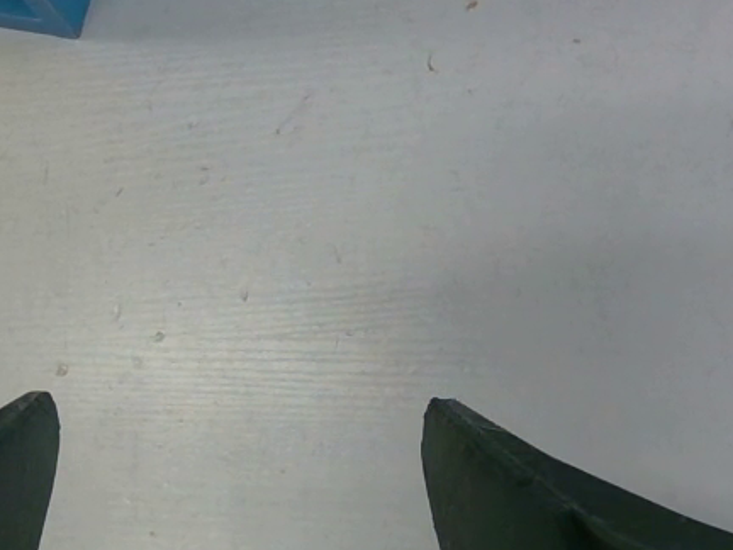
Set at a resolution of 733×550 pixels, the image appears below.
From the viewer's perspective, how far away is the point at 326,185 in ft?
0.962

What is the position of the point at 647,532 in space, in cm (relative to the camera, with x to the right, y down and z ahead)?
(3.0, 2.8, 8.4)

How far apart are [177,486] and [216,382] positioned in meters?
0.042

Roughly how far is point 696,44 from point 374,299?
15.0 cm

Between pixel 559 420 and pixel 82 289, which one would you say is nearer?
pixel 559 420

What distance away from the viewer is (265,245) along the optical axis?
290 mm

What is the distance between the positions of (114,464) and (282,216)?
0.118m

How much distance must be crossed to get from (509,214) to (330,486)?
0.120 m

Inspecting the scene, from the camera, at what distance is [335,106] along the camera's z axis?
0.986 ft

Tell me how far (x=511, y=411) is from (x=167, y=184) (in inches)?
6.34

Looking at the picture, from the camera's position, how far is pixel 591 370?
0.889ft

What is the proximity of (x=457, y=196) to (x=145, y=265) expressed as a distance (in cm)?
12.6

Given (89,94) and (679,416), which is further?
(89,94)

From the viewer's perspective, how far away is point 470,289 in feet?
0.920

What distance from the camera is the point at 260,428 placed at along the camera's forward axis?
273 mm

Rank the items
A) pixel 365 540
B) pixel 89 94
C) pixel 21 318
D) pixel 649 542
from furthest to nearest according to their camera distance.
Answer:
1. pixel 89 94
2. pixel 21 318
3. pixel 365 540
4. pixel 649 542

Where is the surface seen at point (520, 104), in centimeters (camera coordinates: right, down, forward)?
(5.7, -6.4, 29.5)

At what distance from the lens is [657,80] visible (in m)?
0.294

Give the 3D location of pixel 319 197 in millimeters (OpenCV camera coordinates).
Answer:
(-19, -30, 292)

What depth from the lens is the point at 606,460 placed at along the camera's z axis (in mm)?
264

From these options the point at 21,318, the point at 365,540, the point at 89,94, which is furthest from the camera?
the point at 89,94

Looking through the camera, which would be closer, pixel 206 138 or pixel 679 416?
pixel 679 416

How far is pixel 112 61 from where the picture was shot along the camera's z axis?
313mm
